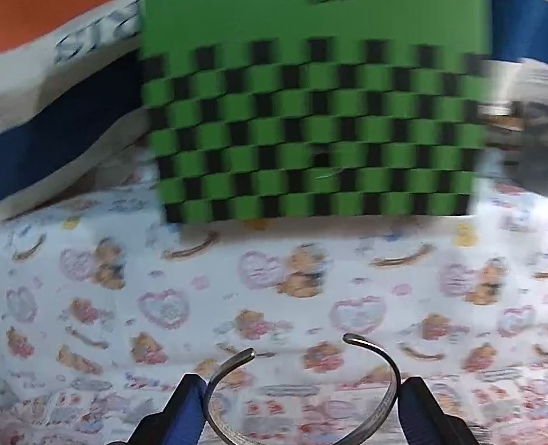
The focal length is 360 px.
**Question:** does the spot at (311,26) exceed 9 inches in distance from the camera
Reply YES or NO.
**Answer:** NO

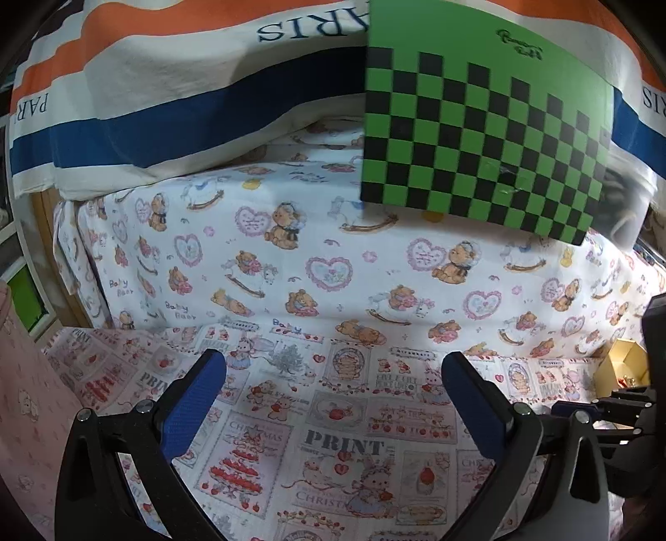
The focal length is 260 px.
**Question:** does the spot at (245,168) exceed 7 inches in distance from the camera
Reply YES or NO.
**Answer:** YES

